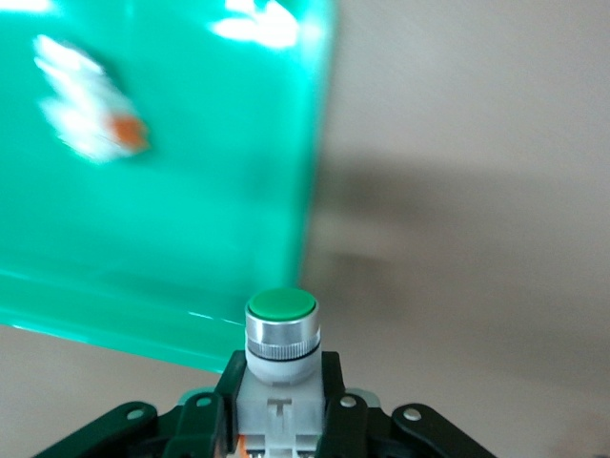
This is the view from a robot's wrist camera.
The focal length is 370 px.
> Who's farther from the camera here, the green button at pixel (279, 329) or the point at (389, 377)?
the point at (389, 377)
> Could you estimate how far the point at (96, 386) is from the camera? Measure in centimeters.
around 33.9 centimeters
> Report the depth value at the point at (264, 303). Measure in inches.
around 5.3 inches
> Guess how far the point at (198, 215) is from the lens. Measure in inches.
around 10.2 inches
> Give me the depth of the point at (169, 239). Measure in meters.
around 0.271 meters
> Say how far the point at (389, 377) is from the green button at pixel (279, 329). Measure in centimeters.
around 19.2 centimeters
